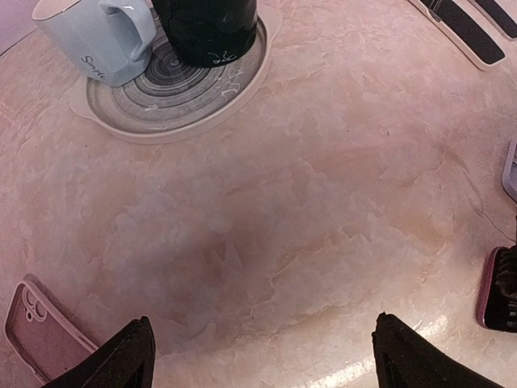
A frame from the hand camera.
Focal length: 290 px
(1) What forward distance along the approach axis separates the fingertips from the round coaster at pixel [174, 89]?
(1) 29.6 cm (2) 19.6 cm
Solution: (2) 19.6 cm
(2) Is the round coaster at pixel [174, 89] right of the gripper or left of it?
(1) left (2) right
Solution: (1) left
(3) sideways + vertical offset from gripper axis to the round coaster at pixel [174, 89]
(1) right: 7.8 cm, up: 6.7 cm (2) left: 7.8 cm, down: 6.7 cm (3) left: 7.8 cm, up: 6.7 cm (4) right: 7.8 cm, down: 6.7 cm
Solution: (3) left: 7.8 cm, up: 6.7 cm
